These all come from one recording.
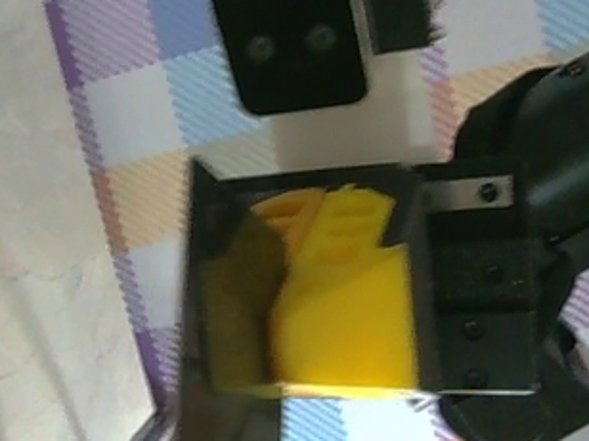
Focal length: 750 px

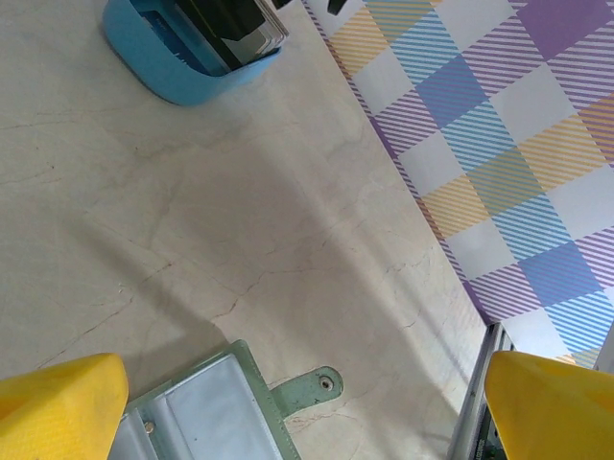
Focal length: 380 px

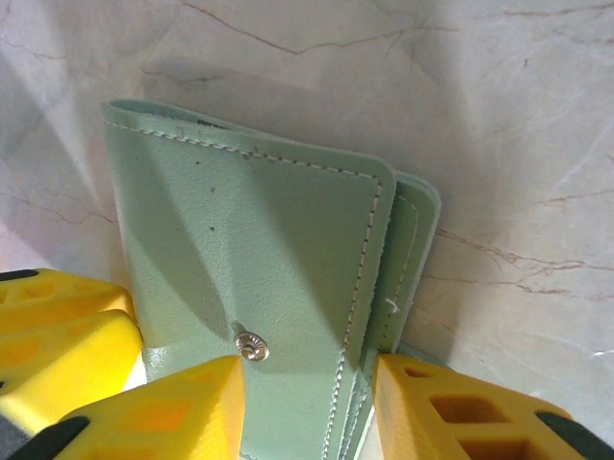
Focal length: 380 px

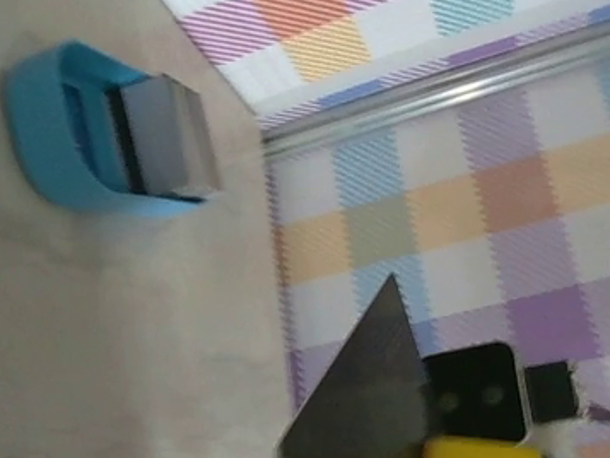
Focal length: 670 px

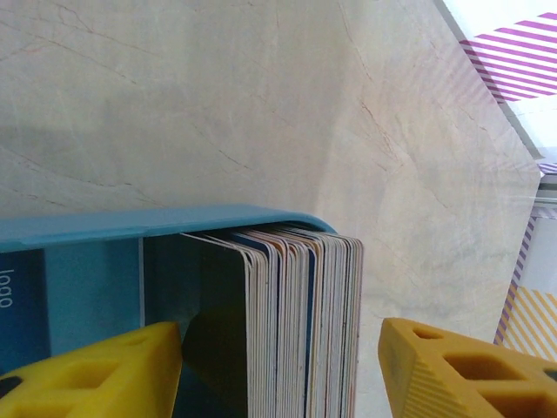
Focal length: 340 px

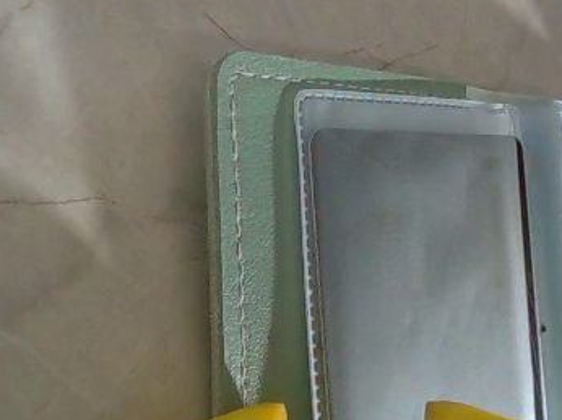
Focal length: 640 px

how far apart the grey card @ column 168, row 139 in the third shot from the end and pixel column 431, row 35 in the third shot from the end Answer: 43.8 cm
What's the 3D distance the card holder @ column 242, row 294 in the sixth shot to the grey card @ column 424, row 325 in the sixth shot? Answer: 3.6 cm
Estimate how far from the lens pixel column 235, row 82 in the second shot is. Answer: 35.4 cm
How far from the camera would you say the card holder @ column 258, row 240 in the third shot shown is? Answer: 8.5 cm
